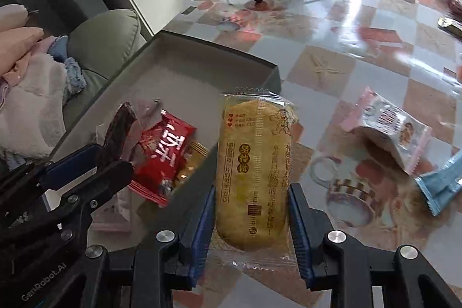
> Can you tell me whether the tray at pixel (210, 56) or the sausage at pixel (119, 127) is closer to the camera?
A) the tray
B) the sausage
B)
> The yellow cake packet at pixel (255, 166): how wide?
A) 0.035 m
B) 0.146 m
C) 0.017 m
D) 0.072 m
A)
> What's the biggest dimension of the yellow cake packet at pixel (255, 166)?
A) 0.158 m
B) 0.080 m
B)
